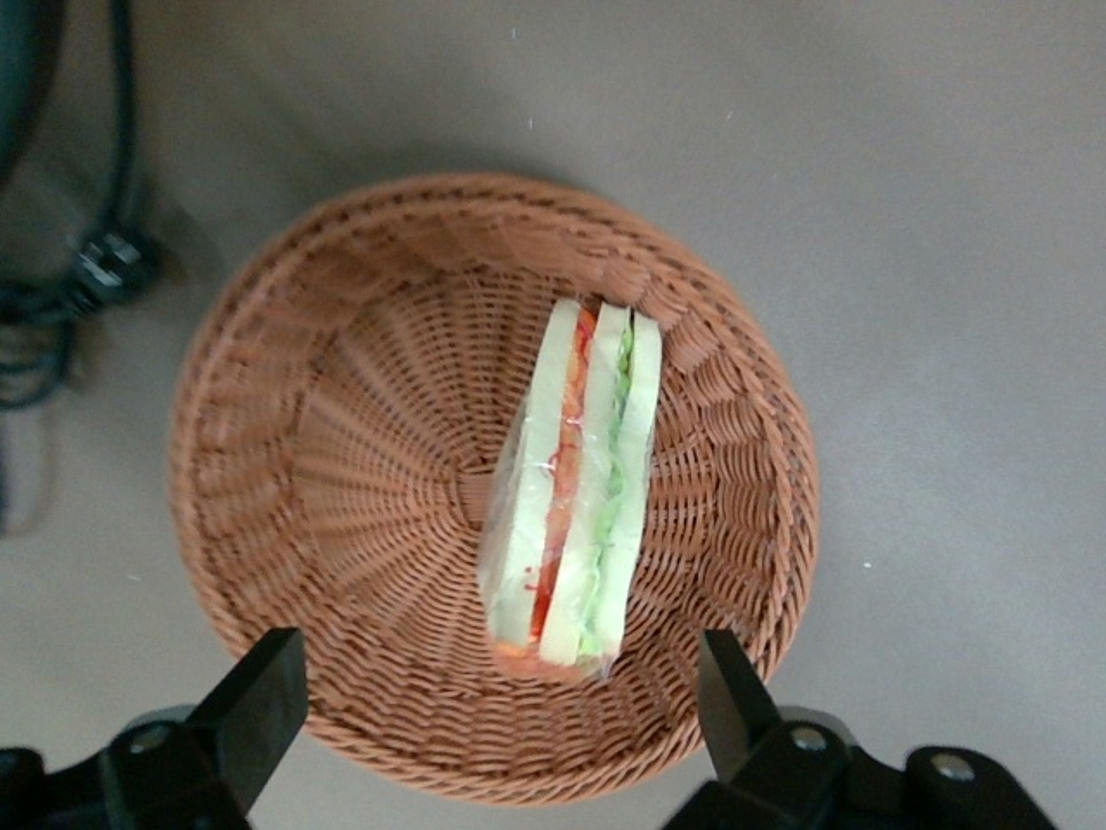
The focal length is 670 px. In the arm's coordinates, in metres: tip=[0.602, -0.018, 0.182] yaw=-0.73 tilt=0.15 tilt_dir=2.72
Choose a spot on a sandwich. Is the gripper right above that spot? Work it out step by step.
Sandwich: at (576, 491)
Going straight down, the gripper lands at: (549, 534)
Offset right in the image ≈ 0.008 m
Offset up in the image ≈ 0.012 m
Image right, in the arm's axes = (cos(yaw), sin(yaw)) = (cos(-0.73), sin(-0.73)) = (0.745, -0.667)
Image up, in the arm's axes = (-sin(yaw), cos(yaw)) = (0.667, 0.745)
Move = offset right × image right + offset up × image up = 0.008 × (0.745, -0.667) + 0.012 × (0.667, 0.745) = (0.014, 0.004) m
Target = tip + move = (0.602, -0.018) + (0.014, 0.004) = (0.616, -0.014) m
Length of the move = √(0.014² + 0.004²) = 0.015 m
Lined up (within 0.02 m)? 0.015 < 0.02, so yes
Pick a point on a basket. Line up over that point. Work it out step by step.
Basket: at (330, 379)
Going straight down, the gripper lands at: (549, 534)
Offset right in the image ≈ -0.124 m
Offset up in the image ≈ 0.038 m
Image right, in the arm's axes = (cos(yaw), sin(yaw)) = (cos(-0.73), sin(-0.73)) = (0.745, -0.667)
Image up, in the arm's axes = (-sin(yaw), cos(yaw)) = (0.667, 0.745)
Move = offset right × image right + offset up × image up = -0.124 × (0.745, -0.667) + 0.038 × (0.667, 0.745) = (-0.067, 0.111) m
Target = tip + move = (0.602, -0.018) + (-0.067, 0.111) = (0.535, 0.093) m
Length of the move = √((-0.067)² + 0.111²) = 0.130 m
Lined up before moving (within 0.02 m)? 0.130 ≥ 0.02, so no
